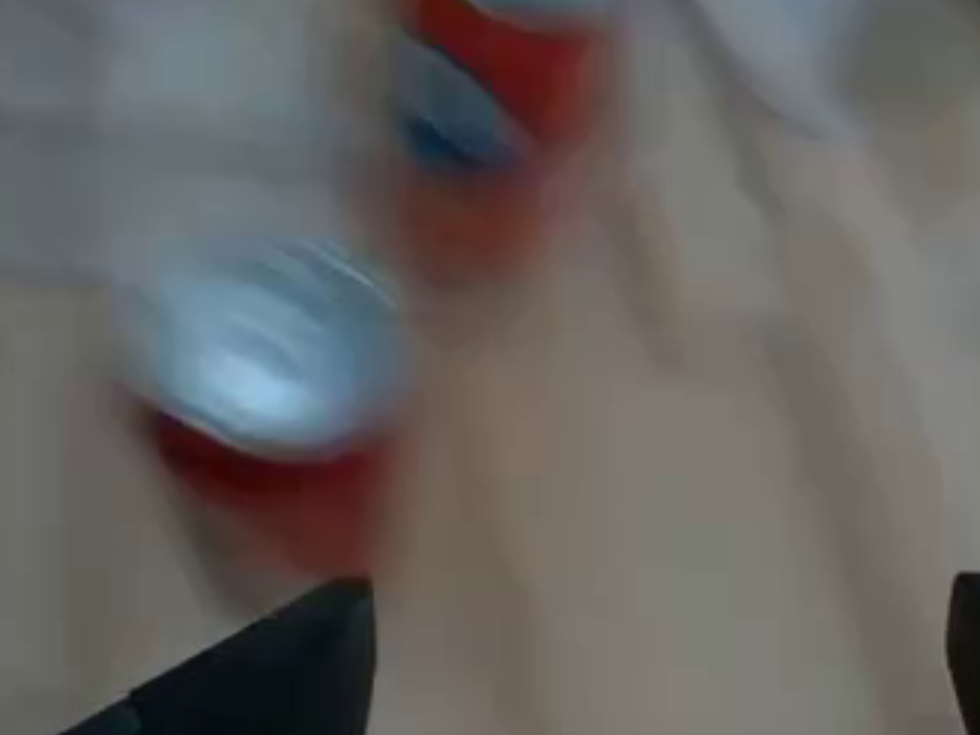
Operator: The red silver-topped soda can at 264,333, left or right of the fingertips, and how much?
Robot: Estimate: 7.2 centimeters to the left.
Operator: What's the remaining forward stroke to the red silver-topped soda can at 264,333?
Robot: 10.8 centimeters or so.
